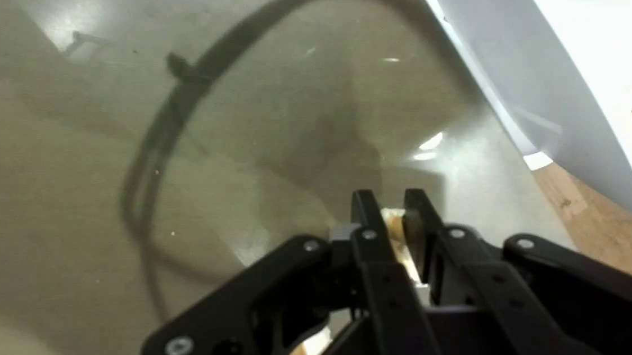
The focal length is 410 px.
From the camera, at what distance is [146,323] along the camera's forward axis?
0.201 m

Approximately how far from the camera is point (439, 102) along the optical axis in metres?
0.184

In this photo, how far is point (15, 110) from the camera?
0.179 m

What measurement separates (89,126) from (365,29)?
0.418 feet

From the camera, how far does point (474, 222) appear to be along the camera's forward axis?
194mm

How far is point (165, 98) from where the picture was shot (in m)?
0.180

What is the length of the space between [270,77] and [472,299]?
4.82 inches

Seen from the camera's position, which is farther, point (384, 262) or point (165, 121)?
point (165, 121)

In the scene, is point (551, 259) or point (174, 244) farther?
point (174, 244)

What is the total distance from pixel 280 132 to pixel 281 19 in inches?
1.88

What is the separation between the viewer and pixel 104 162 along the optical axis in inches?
7.26

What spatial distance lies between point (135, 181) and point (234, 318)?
4.67 inches

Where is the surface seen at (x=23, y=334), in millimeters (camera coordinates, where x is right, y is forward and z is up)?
(-141, 200, -76)

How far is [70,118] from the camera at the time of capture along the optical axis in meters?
0.180

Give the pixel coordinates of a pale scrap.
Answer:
(397, 230)

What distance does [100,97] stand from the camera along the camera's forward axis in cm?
17.9

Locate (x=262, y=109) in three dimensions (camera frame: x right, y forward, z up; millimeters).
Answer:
(-24, 182, 30)
